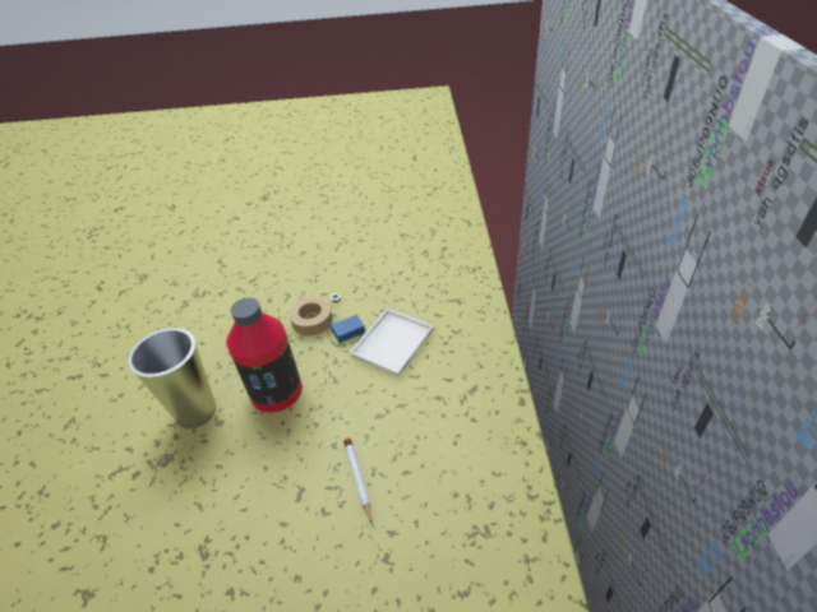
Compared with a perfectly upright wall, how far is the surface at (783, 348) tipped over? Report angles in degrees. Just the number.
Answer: 0
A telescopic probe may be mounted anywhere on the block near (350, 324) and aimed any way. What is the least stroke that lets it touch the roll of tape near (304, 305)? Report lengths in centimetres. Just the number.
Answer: 0.9
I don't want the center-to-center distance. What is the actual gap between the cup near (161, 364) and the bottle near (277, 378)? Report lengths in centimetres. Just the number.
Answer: 3.0
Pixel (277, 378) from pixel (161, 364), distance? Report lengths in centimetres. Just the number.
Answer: 13.3
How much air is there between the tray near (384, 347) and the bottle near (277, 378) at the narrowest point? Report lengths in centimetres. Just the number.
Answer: 6.8
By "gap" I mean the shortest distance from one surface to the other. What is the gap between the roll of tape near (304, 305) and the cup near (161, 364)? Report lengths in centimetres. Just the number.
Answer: 13.4
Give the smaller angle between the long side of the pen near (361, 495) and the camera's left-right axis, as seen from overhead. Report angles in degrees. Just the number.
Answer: 71
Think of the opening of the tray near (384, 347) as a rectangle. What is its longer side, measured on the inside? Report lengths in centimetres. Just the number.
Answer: 8.5
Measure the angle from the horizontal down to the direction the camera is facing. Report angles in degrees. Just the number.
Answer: 44
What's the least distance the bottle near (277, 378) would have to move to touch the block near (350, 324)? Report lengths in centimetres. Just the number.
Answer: 6.9
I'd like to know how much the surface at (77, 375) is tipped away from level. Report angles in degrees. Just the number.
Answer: 0
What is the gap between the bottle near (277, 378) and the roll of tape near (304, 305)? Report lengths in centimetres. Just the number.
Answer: 6.1
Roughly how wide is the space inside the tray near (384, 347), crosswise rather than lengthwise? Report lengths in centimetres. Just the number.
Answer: 6.8
